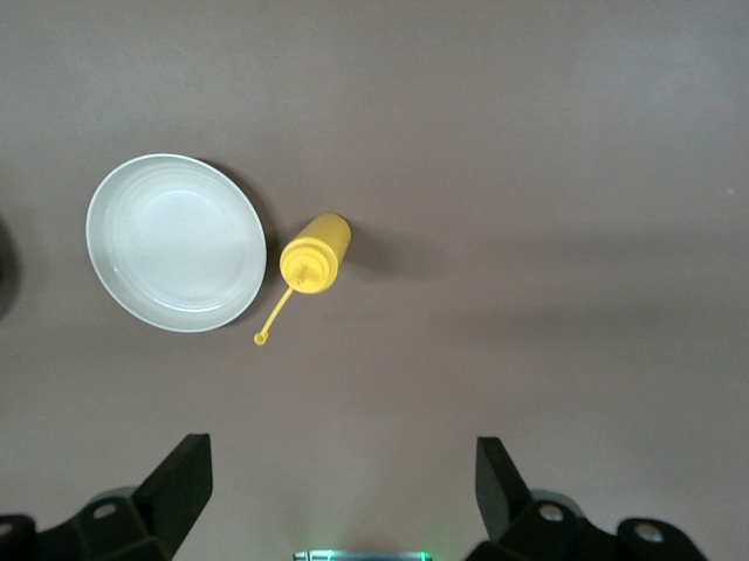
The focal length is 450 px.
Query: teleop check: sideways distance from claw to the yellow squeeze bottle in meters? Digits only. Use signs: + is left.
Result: 0.038
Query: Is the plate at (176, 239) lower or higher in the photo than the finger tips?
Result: Higher.
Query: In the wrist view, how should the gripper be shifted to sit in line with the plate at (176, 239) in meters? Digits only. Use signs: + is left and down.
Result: 0.212, -0.068
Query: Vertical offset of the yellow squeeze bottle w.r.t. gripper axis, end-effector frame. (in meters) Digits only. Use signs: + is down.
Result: -0.057
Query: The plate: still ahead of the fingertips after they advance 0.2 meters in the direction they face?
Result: Yes.
